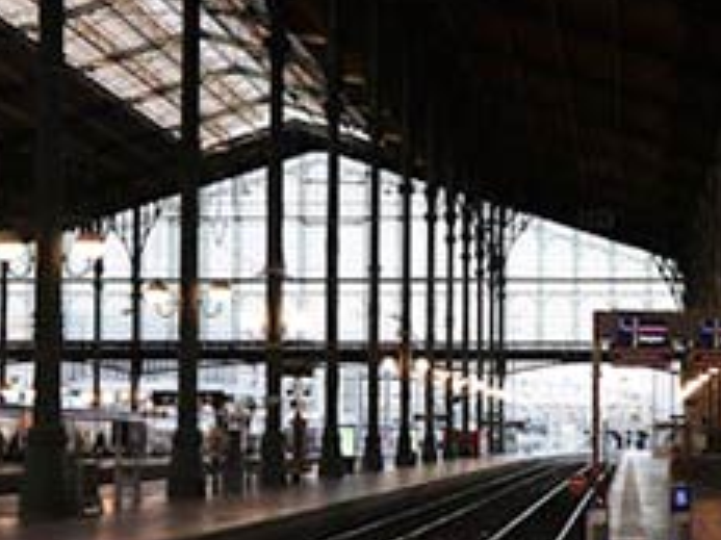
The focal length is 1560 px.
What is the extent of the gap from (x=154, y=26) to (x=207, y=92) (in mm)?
10225

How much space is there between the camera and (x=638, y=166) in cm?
6670

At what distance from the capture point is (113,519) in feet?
87.9

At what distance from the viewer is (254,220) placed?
81054mm

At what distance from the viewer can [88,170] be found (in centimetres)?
6586

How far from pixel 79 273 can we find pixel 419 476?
106ft

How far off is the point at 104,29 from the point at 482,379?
30.4 metres

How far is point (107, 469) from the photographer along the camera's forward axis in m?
53.6

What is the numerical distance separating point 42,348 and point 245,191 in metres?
57.5

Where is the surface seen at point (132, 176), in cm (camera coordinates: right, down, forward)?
(-1019, -414, 7228)

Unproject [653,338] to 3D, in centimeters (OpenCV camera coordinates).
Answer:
(303, 70, 1593)

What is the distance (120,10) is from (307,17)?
669cm

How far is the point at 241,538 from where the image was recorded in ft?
82.4

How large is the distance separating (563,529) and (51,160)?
46.4ft

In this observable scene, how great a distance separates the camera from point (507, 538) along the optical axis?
29907mm

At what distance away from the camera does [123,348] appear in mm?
81352

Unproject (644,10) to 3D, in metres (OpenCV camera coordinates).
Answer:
(7.80, -7.09, 42.92)

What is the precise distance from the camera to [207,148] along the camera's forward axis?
76.4 metres
